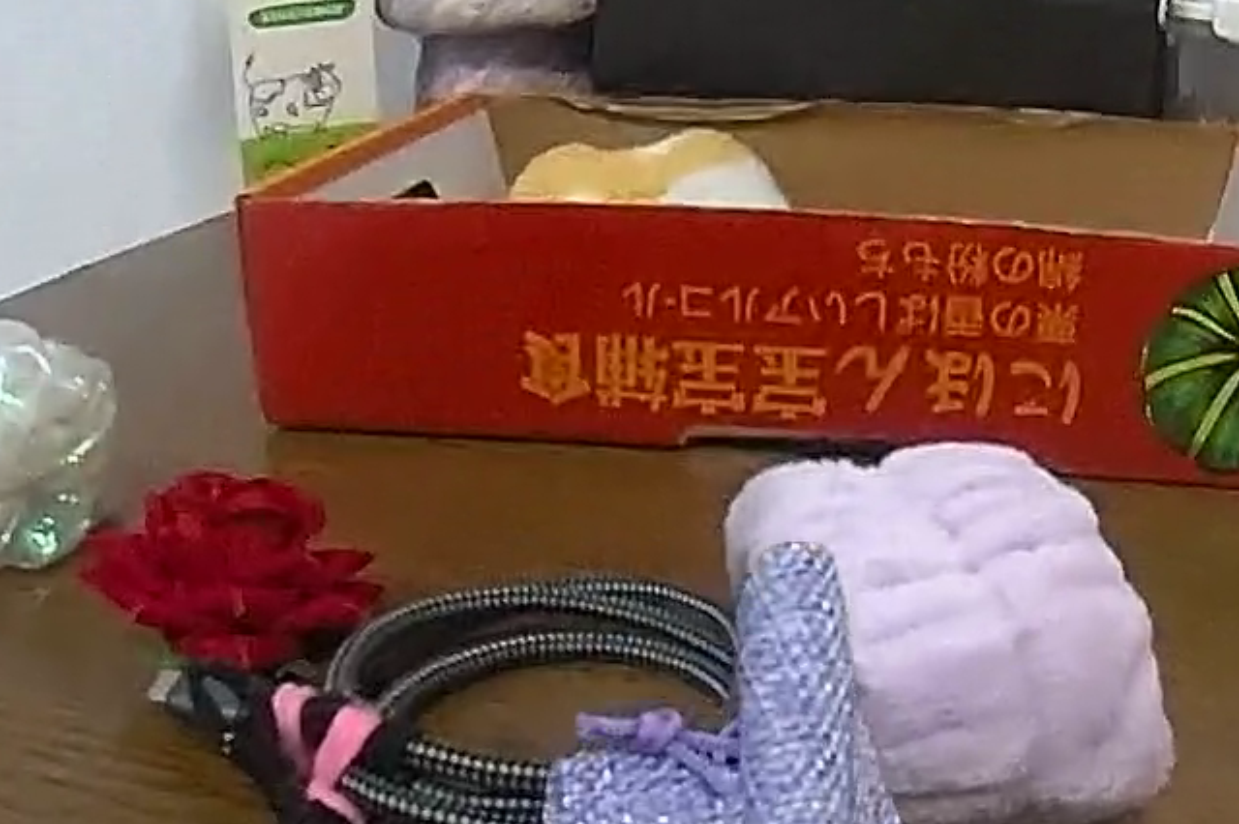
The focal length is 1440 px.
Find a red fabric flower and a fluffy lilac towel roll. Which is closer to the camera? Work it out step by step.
Red fabric flower: pixel (227, 567), depth ≈ 27.3 cm
Fluffy lilac towel roll: pixel (1011, 699), depth ≈ 21.2 cm
Depths: 21.2 < 27.3
Closer to the camera: fluffy lilac towel roll
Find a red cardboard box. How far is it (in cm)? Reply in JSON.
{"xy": [1119, 296], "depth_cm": 36.5}
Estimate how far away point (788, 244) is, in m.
0.369
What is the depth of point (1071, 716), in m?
0.214
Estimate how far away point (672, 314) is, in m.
0.382
